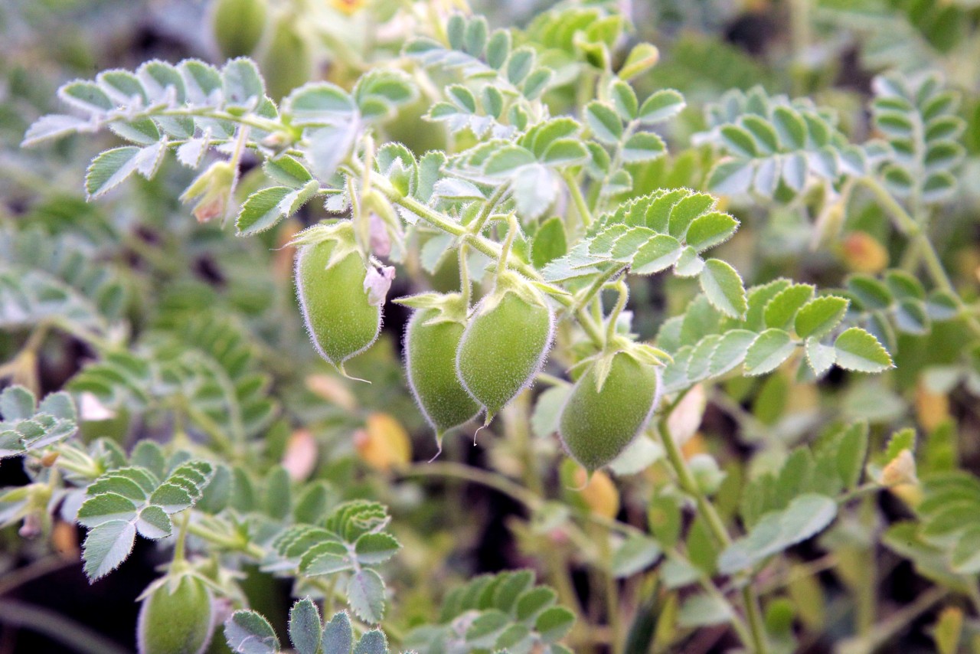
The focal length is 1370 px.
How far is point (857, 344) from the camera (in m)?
0.236
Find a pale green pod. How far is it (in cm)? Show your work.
Position in the image: (335, 302)
Edges: (318, 242), (352, 356)
Apparent size = sqrt((352 - 318)^2 + (356 - 242)^2) = 119 px
True size: about 2.0 cm
Distance = focal length * true size / apparent size = 1370 * 2.0 / 119 = 23.0 cm
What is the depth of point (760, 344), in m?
0.239
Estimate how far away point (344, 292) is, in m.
0.225
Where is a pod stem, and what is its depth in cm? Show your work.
Position in the image: (465, 276)
Edges: (462, 242), (466, 312)
Apparent size = sqrt((466 - 462)^2 + (312 - 242)^2) = 70 px
True size: about 1.2 cm
Distance = focal length * true size / apparent size = 1370 * 1.2 / 70 = 23.5 cm
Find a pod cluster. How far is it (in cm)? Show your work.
Position in the image: (472, 349)
Edges: (296, 279), (646, 420)
Apparent size = sqrt((646 - 296)^2 + (420 - 279)^2) = 377 px
True size: about 6.3 cm
Distance = focal length * true size / apparent size = 1370 * 6.3 / 377 = 22.9 cm
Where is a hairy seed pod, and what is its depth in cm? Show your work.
Position in the image: (504, 345)
Edges: (485, 423), (529, 286)
Apparent size = sqrt((529 - 485)^2 + (423 - 286)^2) = 144 px
True size: about 2.3 cm
Distance = focal length * true size / apparent size = 1370 * 2.3 / 144 = 21.9 cm
